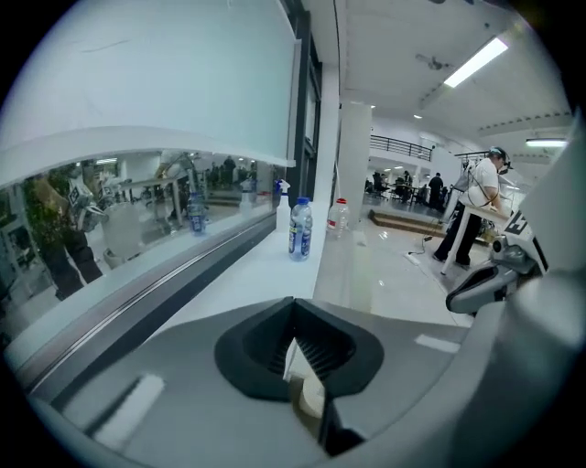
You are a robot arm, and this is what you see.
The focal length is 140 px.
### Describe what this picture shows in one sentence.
A wide-angle view from a gripper shows a spray bottle and other plastic bottles on a white ledge by a window, with a bright open room to the right where a person in a white top and dark trousers stands near robotic equipment.

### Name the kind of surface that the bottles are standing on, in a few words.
A white ledge beside a window

### What's the camera-distance offset of point 379,176 beyond point 296,202, in feet? Answer in JSON.
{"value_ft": 13.4}

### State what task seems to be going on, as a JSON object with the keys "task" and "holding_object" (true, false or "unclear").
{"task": "moving the gripper near bottles on a window ledge, possibly to pick one up", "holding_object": "unclear"}

